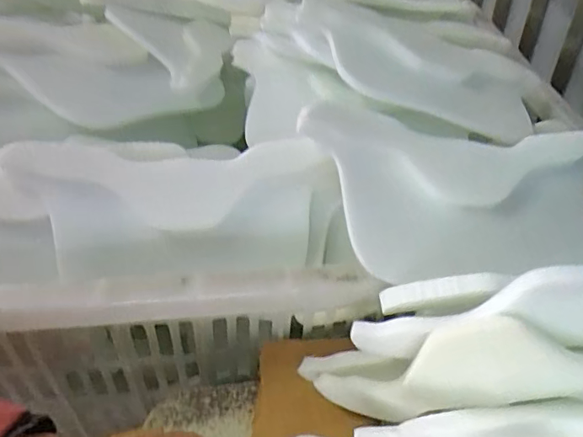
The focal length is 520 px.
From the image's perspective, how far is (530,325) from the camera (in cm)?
30.4

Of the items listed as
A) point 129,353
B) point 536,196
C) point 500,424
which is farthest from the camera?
point 129,353

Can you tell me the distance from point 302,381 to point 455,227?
16.9 cm

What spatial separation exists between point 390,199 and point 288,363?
156 millimetres

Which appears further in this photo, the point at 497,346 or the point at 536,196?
the point at 536,196

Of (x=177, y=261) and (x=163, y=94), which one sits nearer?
(x=177, y=261)

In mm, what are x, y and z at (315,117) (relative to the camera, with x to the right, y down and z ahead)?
(18, -75, 385)

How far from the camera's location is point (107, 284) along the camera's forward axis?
1.171 ft

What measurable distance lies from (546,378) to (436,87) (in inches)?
10.71

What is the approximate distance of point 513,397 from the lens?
12.32 inches

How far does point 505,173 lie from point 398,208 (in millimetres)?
89

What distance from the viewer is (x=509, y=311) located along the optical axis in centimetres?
30.4

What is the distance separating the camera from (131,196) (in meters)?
0.41

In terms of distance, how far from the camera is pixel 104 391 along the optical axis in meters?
0.49

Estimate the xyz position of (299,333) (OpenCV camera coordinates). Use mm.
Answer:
(7, 101, 462)

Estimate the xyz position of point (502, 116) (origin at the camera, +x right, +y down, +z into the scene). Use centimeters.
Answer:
(20.6, -10.0, 50.0)

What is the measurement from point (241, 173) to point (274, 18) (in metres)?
0.21

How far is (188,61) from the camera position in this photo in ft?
1.65

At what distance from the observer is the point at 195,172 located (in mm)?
410

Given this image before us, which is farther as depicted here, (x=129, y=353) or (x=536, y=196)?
(x=129, y=353)

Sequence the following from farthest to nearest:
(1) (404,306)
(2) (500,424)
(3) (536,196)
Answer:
(3) (536,196)
(1) (404,306)
(2) (500,424)

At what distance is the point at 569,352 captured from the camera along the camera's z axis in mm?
306

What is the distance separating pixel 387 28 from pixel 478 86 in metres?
0.10
